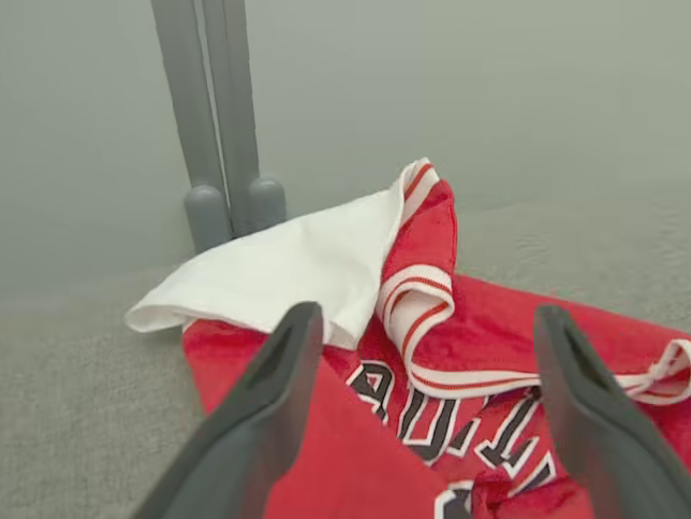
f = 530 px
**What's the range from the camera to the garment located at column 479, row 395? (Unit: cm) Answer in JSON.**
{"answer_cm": 21}

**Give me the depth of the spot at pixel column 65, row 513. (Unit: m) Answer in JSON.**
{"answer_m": 0.19}

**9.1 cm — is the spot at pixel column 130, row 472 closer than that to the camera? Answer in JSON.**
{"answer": false}

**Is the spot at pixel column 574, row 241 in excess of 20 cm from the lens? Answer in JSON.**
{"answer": true}

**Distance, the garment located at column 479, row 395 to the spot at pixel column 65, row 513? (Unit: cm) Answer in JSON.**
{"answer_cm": 16}

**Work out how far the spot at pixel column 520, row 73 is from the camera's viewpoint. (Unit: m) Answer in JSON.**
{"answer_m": 0.61}

